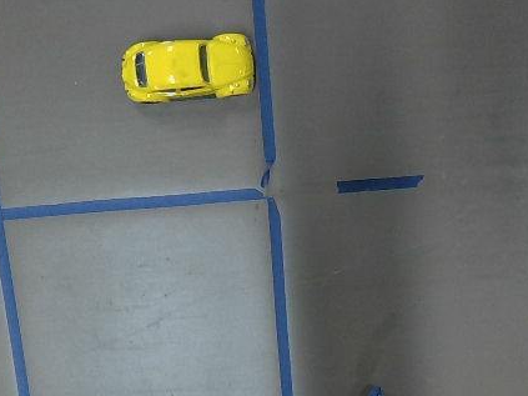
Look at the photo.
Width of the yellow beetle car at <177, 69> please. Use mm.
The yellow beetle car at <177, 69>: about 43 mm.
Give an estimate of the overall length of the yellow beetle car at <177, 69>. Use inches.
Around 4.1 in, longest side.
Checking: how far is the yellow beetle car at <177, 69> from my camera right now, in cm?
Roughly 44.8 cm.
